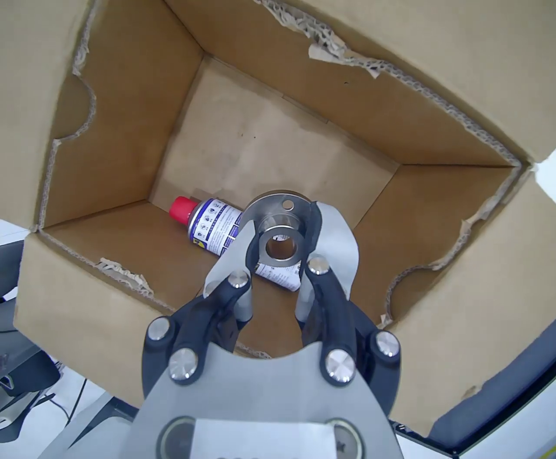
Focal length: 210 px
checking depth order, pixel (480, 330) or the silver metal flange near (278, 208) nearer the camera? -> The silver metal flange near (278, 208), by the look of it.
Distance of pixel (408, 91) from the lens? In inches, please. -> Depth: 4.6 inches.
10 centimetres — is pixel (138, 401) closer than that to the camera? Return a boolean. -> False
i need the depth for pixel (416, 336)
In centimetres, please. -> Approximately 15.8 centimetres.
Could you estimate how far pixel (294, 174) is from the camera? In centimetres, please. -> The camera is 27.9 centimetres from pixel (294, 174).
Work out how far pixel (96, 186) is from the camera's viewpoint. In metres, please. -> About 0.199 metres from the camera.
